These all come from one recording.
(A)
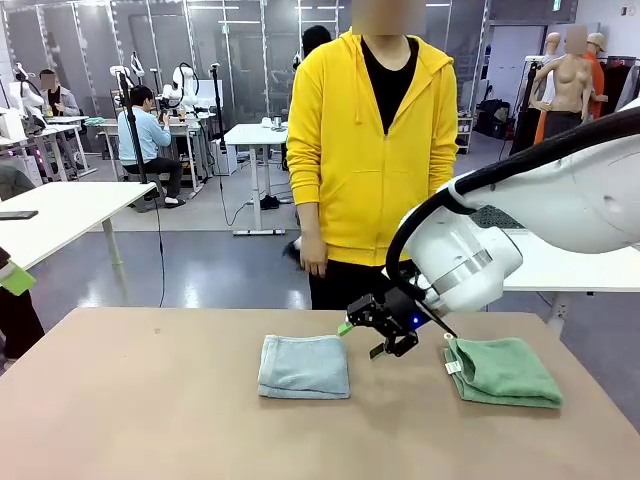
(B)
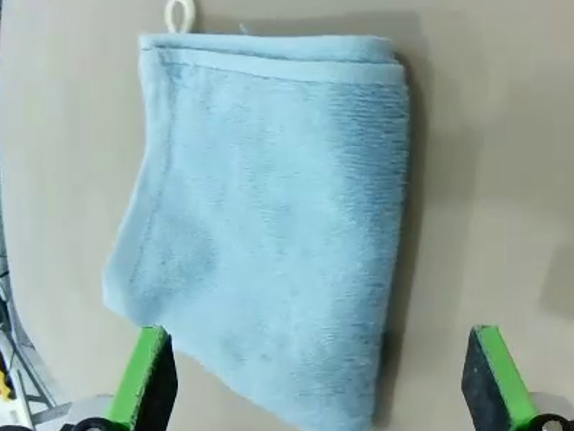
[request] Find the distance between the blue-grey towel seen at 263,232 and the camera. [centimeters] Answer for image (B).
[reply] 24.3 cm
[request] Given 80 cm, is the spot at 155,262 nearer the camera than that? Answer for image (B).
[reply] yes
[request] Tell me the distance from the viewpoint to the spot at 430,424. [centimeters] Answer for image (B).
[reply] 20.0 cm
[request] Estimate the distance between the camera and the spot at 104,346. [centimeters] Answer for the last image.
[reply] 47.1 cm
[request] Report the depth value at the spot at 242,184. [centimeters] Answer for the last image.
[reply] 25.0 cm
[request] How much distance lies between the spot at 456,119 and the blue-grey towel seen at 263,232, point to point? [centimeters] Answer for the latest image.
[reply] 10.7 cm
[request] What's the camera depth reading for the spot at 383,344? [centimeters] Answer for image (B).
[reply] 21.3 cm
